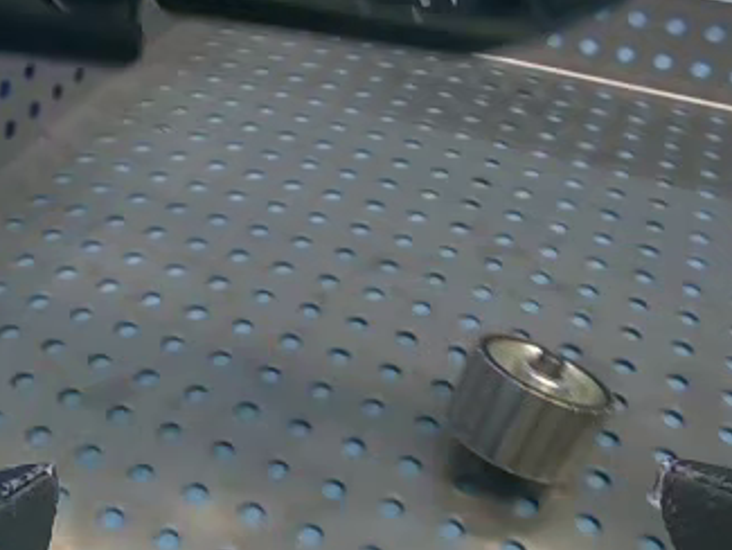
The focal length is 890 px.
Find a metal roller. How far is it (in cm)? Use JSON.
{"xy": [525, 409], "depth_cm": 23.6}
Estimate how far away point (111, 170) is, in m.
0.357
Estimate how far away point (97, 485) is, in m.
0.248
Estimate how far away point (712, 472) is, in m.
0.095
